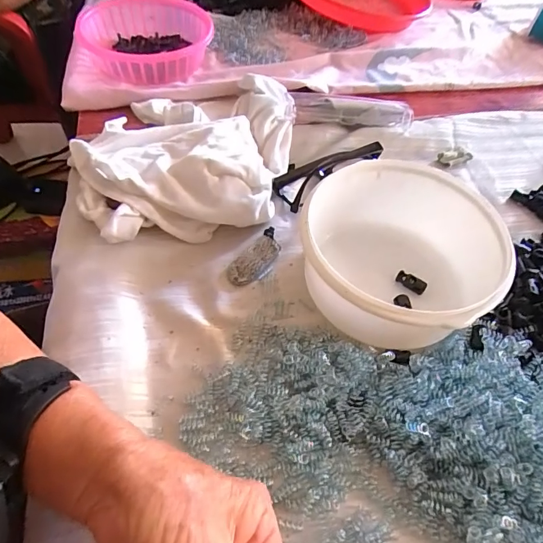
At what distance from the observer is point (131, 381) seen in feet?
1.013

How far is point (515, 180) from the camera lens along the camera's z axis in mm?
472

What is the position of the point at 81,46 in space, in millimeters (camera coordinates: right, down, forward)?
(-234, -276, 516)

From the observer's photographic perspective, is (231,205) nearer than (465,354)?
No

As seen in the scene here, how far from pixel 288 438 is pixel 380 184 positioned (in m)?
0.228

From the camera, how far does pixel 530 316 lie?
341 millimetres

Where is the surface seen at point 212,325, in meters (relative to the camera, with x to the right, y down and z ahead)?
(-0.049, 0.045, 0.345)

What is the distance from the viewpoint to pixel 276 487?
0.903ft

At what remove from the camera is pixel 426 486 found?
10.79 inches

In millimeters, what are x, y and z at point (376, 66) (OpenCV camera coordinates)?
(152, -298, 611)

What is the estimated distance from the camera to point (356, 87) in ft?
1.834

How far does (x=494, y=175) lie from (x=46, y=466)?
1.622 feet

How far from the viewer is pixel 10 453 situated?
21.0 centimetres

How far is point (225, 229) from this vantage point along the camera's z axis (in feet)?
1.326

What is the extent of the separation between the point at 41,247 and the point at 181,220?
49.9cm

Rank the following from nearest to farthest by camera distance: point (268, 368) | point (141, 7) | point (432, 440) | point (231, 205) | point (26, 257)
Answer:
point (432, 440) < point (268, 368) < point (231, 205) < point (141, 7) < point (26, 257)

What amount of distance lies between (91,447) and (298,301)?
205 millimetres

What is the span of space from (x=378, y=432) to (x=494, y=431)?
0.075m

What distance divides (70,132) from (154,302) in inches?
15.97

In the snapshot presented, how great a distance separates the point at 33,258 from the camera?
2.539ft

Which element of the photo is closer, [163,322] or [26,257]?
[163,322]

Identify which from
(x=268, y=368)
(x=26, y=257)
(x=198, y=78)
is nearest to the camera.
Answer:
(x=268, y=368)

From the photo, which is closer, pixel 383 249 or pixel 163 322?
pixel 163 322
